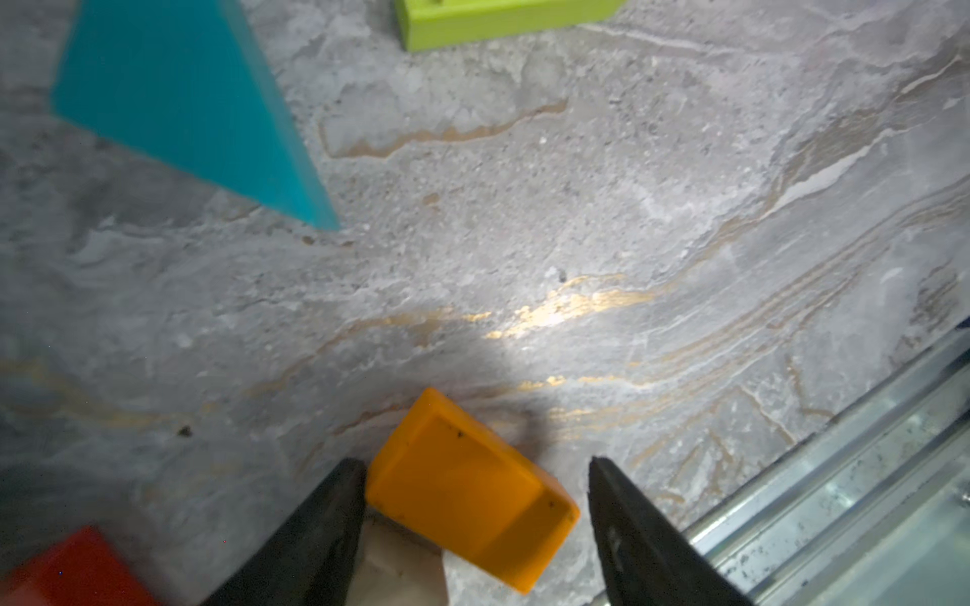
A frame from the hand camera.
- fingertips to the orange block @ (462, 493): 1 centimetre.
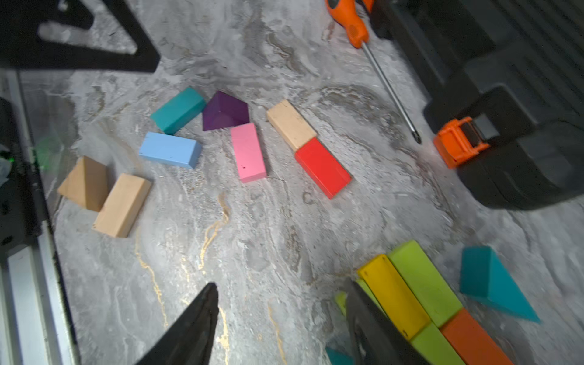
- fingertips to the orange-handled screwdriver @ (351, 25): 32 centimetres.
